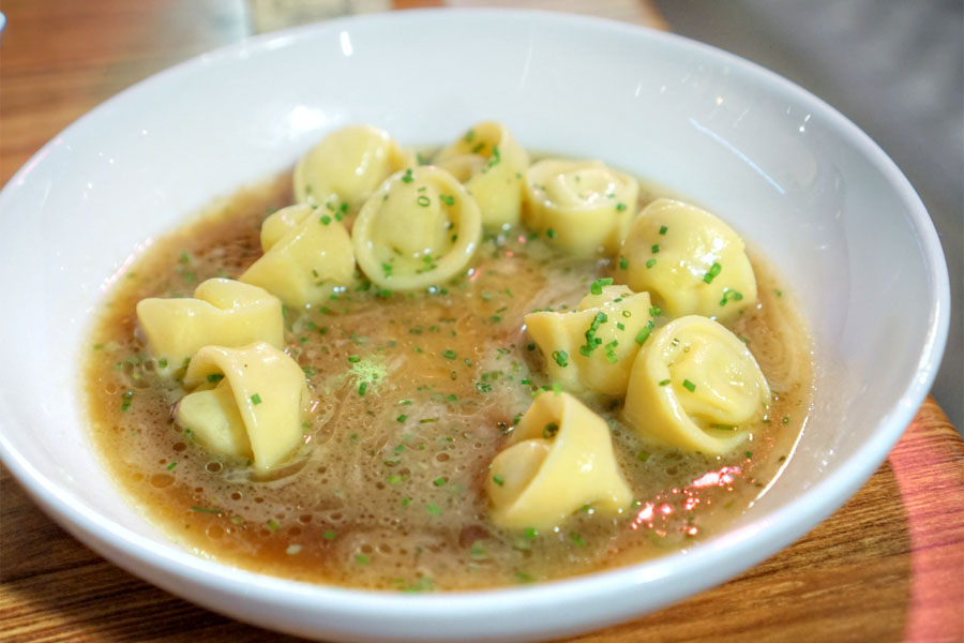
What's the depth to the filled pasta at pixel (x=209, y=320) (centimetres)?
30.6
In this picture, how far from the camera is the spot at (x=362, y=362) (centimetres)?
31.3
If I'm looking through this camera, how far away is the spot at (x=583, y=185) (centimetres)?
35.0
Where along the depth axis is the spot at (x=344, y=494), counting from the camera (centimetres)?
28.0
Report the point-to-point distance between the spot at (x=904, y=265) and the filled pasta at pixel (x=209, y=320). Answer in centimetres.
15.4
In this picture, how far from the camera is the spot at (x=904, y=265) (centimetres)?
28.9
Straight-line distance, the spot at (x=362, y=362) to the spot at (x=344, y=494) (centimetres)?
4.2
